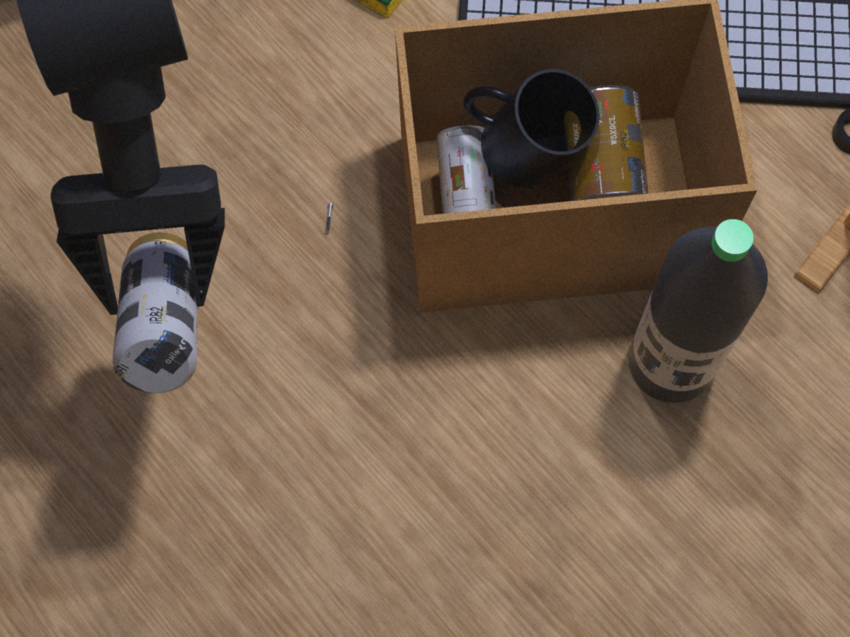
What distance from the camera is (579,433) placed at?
134.4cm

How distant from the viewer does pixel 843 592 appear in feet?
4.223

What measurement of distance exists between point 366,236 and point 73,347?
1.050 feet

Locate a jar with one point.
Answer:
(156, 316)

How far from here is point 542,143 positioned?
135.2 cm

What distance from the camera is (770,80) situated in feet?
4.789

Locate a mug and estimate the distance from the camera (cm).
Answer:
[539,123], 135.5 cm

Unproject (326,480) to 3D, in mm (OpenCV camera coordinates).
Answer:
(-96, 159, 1331)

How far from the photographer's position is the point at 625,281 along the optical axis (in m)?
1.367

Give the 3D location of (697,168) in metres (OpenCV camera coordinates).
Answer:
(0.275, -0.152, 1.376)

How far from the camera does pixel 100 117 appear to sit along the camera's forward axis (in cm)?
100.9

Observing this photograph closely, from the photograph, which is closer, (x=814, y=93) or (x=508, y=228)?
(x=508, y=228)

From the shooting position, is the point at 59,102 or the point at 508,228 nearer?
the point at 508,228

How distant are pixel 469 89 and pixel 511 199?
11.9 centimetres

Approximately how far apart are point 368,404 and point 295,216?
0.222 m

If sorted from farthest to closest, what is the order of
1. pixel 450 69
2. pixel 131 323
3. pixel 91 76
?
pixel 450 69, pixel 131 323, pixel 91 76

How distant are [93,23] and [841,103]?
33.23 inches

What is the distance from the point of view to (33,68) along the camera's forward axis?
1.495 metres

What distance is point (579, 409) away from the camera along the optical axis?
53.26 inches
